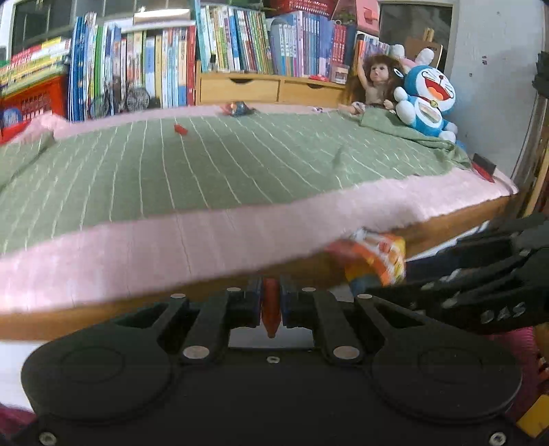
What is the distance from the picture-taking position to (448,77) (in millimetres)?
589

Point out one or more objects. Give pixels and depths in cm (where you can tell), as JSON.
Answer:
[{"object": "green striped cover", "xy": [206, 165], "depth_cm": 30.4}, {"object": "bed", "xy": [240, 237], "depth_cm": 20.5}, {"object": "thin red wrapper", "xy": [270, 309]}, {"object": "small red scrap", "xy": [180, 129], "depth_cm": 40.0}, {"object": "dark crumpled wrapper", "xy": [237, 109], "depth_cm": 52.4}]

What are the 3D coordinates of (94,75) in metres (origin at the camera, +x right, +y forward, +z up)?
(-0.467, 0.477, 0.370)

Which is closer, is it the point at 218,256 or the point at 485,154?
the point at 218,256

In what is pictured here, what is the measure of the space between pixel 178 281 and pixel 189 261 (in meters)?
0.019

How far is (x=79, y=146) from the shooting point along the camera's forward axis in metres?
0.339

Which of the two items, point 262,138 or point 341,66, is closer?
point 262,138

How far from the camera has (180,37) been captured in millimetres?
543

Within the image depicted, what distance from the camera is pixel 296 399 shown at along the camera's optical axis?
0.146ft

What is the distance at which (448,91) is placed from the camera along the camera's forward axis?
54.5 centimetres

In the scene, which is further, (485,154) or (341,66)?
(341,66)

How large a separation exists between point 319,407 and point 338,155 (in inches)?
14.85

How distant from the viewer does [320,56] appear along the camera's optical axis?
73.5 cm

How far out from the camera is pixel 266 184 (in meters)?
0.281

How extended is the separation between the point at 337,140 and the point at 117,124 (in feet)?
1.515

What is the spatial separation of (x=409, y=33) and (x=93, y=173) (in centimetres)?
109.9

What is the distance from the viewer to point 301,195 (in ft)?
0.884

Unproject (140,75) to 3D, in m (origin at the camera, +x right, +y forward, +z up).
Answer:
(-0.359, 0.554, 0.383)
